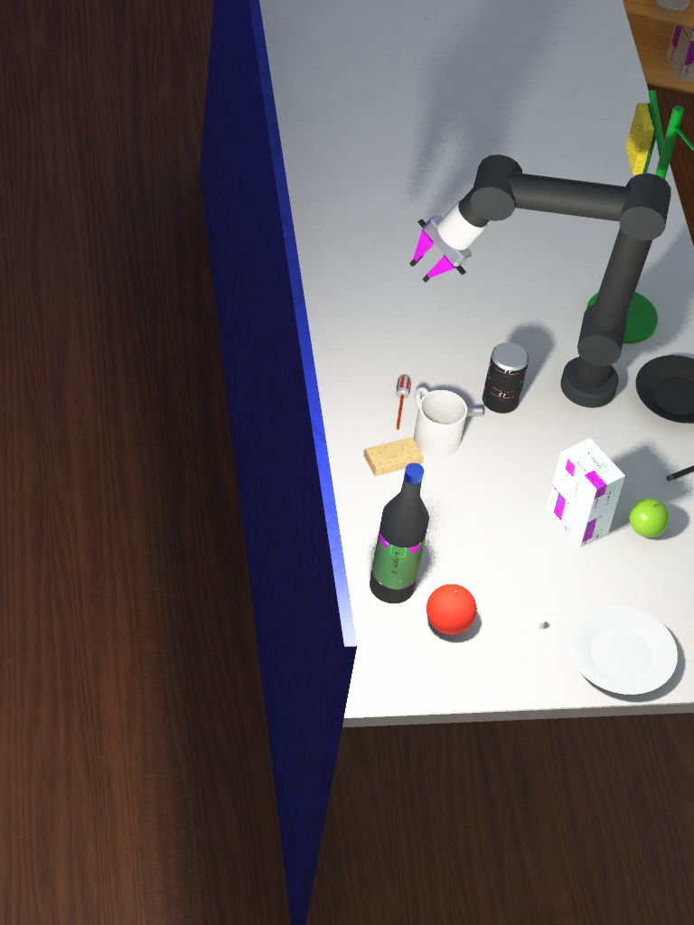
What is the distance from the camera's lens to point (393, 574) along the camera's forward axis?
164.38 inches

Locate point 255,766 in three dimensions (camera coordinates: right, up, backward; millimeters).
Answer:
(-172, -570, -4805)

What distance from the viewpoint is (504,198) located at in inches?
168.49

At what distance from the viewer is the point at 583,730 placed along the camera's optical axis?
493.7 cm

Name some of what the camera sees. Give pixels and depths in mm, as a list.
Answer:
- sponge (641, 139): 4458 mm
- box (393, 456): 4412 mm

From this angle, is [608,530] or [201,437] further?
[201,437]

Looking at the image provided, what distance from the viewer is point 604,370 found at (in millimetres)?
4521

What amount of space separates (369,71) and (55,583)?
1.19 metres

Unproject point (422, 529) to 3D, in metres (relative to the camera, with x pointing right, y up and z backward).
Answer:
(0.121, -0.108, -4.102)

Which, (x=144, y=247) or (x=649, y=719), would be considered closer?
(x=649, y=719)

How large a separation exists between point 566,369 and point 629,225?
418mm

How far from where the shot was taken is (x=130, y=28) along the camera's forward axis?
6.11 meters

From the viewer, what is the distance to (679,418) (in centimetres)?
455.0

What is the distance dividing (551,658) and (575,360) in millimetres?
639

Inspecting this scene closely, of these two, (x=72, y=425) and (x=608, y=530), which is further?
(x=72, y=425)

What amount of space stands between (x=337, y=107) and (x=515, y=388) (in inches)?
32.60

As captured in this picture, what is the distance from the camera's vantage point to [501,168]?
4.30 m

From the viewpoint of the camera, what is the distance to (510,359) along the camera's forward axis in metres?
4.45
